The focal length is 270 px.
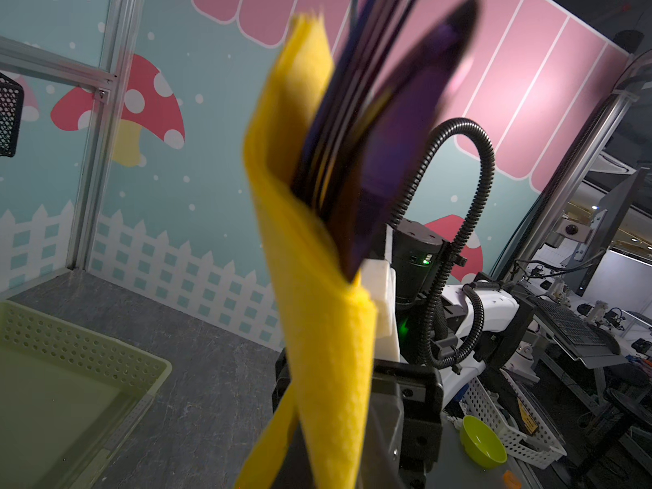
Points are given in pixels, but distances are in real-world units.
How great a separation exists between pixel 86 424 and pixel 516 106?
0.967 metres

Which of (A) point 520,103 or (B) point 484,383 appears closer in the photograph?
(A) point 520,103

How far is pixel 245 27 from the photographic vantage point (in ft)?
1.876

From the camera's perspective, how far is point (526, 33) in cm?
54.1

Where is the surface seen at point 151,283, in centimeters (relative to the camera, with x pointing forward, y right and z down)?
(75.8, -46.6, 9.8)

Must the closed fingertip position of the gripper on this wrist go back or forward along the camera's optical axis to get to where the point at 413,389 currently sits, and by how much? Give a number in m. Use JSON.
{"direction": "forward", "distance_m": 0.062}

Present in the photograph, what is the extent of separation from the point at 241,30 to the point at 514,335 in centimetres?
74.3

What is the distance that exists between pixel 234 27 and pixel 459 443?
3.497 ft

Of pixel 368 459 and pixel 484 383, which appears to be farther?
pixel 484 383

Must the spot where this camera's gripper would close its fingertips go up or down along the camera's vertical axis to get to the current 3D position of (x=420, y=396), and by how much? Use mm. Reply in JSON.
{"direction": "down", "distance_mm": 34}

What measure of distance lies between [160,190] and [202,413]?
479mm

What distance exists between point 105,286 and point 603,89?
4.007 feet

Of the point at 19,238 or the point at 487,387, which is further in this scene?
the point at 487,387

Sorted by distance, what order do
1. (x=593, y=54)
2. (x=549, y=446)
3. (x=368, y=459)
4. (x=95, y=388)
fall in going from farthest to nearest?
1. (x=549, y=446)
2. (x=593, y=54)
3. (x=95, y=388)
4. (x=368, y=459)

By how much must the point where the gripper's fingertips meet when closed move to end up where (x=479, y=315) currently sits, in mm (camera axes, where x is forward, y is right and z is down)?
(223, 179, 31)

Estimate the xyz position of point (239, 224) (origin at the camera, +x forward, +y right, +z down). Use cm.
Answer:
(69.4, -21.4, -4.7)

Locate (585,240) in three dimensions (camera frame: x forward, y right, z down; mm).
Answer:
(579, 575, -8)

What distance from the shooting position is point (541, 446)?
72.8 centimetres

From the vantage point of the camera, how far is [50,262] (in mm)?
672

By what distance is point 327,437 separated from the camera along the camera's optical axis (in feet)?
0.203

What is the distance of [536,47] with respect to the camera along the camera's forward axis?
1.794ft

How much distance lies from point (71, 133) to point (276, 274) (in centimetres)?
76.9

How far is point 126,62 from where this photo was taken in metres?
0.601

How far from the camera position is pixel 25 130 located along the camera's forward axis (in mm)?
511

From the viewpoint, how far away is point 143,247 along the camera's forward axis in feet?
2.392

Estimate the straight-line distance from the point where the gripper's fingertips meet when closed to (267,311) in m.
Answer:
0.694

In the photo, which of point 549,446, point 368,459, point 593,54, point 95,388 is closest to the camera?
point 368,459
